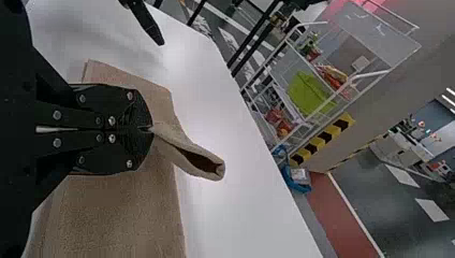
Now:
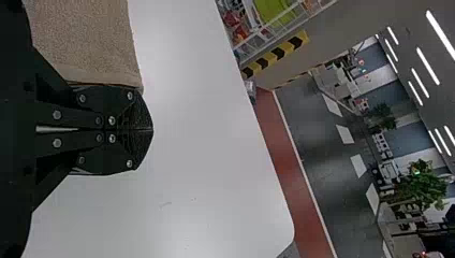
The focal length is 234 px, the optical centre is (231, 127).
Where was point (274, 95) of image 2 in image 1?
[330, 176]
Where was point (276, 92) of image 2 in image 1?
[332, 174]
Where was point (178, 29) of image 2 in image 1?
[229, 174]
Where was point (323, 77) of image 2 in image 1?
[382, 148]
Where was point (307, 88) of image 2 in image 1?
[366, 162]
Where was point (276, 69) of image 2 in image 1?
[327, 152]
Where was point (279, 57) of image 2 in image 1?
[327, 140]
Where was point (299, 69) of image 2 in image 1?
[353, 148]
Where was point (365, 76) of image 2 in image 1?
[432, 136]
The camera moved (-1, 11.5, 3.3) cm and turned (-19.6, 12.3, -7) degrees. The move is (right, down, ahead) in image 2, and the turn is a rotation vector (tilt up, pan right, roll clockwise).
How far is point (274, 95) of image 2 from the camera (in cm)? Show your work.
Same point in image 1: (330, 176)
Lens distortion: small
Without the rotation = (330, 176) rotated by (19.6, -12.3, 7) degrees = (272, 102)
Disparity in y = 102 - 95 = 7 px, too small to triangulate
Depth ≈ 338.6 cm
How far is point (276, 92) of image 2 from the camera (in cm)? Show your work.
Same point in image 1: (332, 174)
Lens distortion: small
Without the rotation = (332, 174) rotated by (19.6, -12.3, 7) degrees = (274, 101)
Disparity in y = 101 - 92 = 9 px, too small to triangulate
Depth ≈ 353.5 cm
